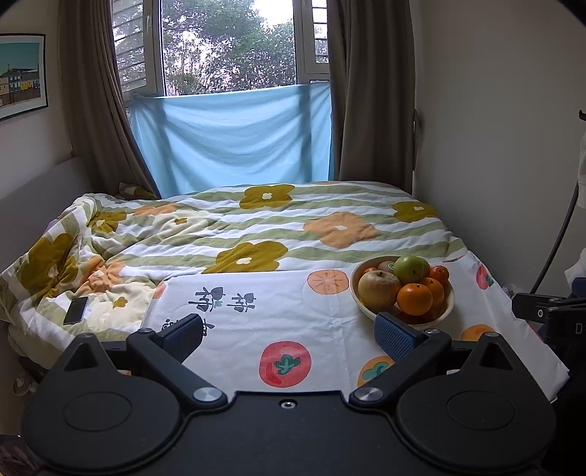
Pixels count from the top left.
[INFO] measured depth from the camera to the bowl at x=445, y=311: 414 mm
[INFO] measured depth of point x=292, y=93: 1486 mm
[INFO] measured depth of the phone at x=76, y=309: 719 mm
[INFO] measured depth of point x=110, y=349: 83 mm
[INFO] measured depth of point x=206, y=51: 1305 mm
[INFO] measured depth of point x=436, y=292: 418 mm
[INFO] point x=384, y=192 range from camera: 1398 mm
